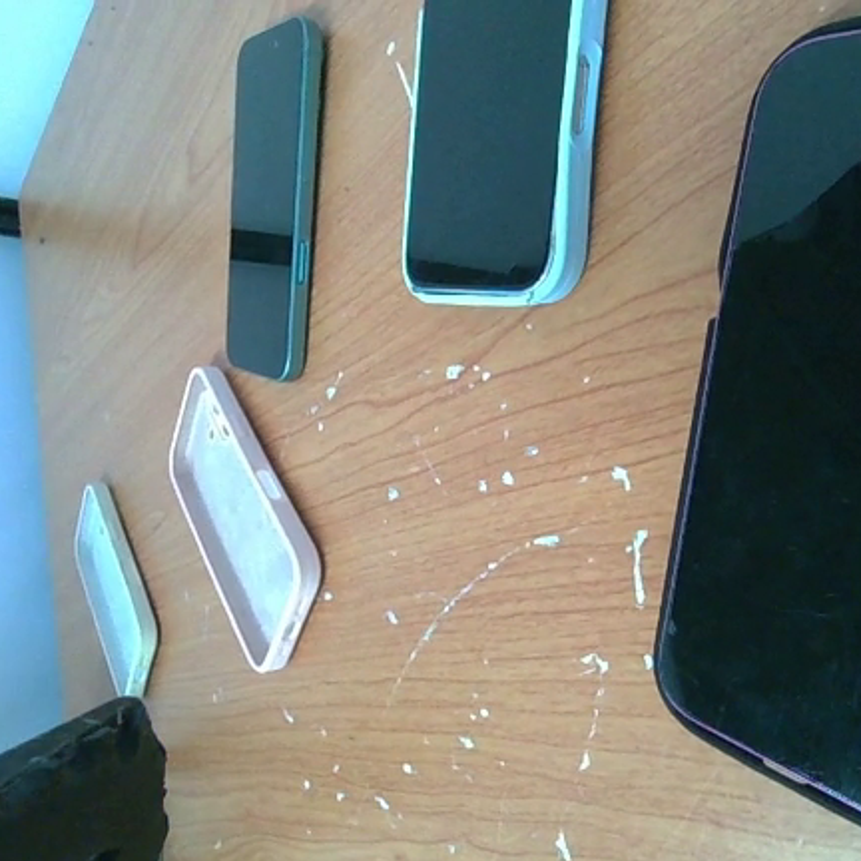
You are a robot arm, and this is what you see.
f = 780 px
Operator: What's the planar correction from the current tool axis to the teal-edged phone?
Robot: Left: 10.9 cm, up: 7.6 cm
Operator: How far forward is the pale phone case seen at (260,553), measured from the fingertips along where the gripper points?
Robot: 23.3 cm
Operator: How far does the TCP still need to travel forward to reach the level of the teal-edged phone?
Robot: 29.2 cm
Operator: Lateral offset direction of the pale phone case seen at (260,553) relative to the TCP: left or right?
Robot: Left
